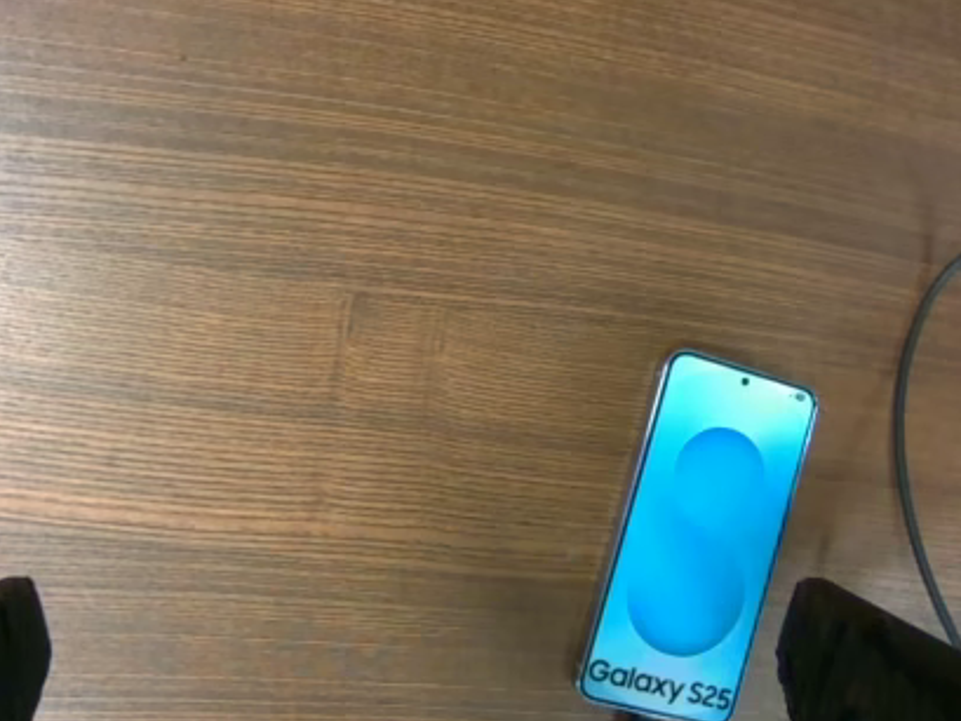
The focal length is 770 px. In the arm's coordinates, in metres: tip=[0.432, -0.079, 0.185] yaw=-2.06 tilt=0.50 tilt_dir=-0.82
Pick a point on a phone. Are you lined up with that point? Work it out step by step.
Phone: pixel (731, 416)
Where the gripper would land: (327, 443)
Gap right in the picture ≈ 0.164 m
Gap up in the picture ≈ 0.010 m
Picture right, in the arm's axes = (cos(yaw), sin(yaw)) = (cos(-2.06), sin(-2.06)) = (-0.470, -0.883)
Picture up, in the arm's axes = (-sin(yaw), cos(yaw)) = (0.883, -0.470)
Move = gap right × picture right + gap up × picture up = 0.164 × (-0.470, -0.883) + 0.010 × (0.883, -0.470) = (-0.068, -0.150) m
New position = tip + move = (0.432, -0.079) + (-0.068, -0.150) = (0.364, -0.229) m
Length of the move = √((-0.068)² + (-0.150)²) = 0.165 m
Lined up (within 0.02 m)? 0.165 ≥ 0.02, so no
